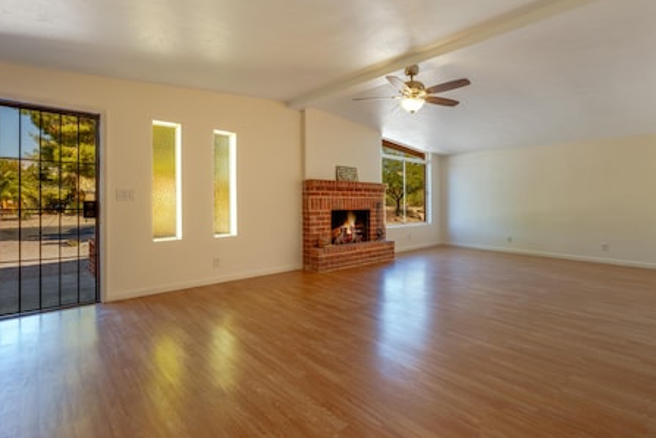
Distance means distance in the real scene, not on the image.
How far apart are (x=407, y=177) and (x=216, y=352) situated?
6.48 metres

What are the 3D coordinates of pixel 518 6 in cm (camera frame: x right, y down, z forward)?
(144, -160, 265)

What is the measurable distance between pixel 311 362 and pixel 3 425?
64.8 inches

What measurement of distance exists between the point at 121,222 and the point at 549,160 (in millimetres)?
7176

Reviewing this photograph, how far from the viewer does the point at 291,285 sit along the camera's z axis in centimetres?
480

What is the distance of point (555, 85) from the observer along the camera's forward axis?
14.1 feet

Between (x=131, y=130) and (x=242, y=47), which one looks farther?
(x=131, y=130)

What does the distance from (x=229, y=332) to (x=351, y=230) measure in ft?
12.1

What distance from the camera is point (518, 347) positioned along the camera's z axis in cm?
279

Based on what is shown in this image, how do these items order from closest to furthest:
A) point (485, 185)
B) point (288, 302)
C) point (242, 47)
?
point (242, 47), point (288, 302), point (485, 185)

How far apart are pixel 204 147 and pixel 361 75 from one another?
221 cm

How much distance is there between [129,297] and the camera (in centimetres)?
434

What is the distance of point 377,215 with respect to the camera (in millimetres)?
6976

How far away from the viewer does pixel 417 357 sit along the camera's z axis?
8.68 ft

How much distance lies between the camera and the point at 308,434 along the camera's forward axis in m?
1.83

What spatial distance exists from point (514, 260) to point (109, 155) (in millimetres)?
6402

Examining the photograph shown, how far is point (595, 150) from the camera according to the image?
6.31m

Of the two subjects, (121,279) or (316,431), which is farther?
(121,279)

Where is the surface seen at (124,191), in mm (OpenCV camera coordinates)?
(-2316, -323, 4281)

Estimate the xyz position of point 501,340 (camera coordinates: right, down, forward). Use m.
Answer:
(1.38, 0.95, 2.94)

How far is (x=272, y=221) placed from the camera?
5588 mm

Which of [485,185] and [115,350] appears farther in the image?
[485,185]

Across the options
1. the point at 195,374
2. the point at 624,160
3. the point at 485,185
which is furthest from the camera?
the point at 485,185
